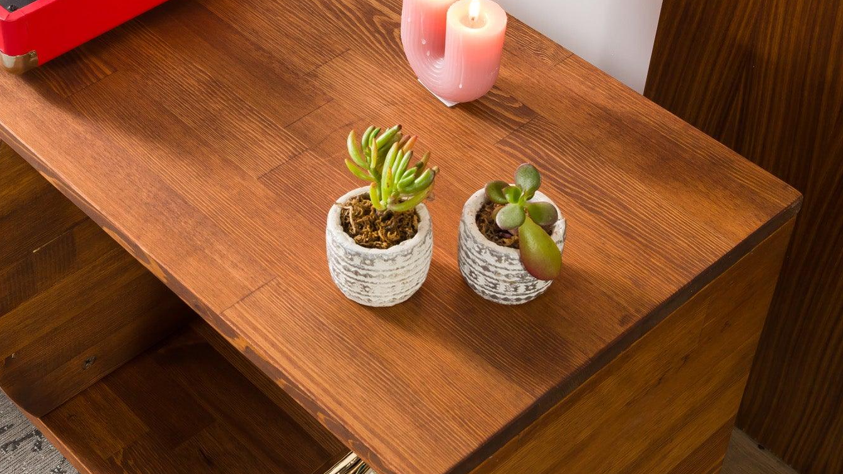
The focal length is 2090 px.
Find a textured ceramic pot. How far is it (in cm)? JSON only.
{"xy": [377, 263], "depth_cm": 152.6}
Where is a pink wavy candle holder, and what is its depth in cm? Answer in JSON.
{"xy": [450, 35], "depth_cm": 167.0}
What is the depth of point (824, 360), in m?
1.916
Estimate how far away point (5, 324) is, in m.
1.847
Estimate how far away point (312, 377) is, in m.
1.520
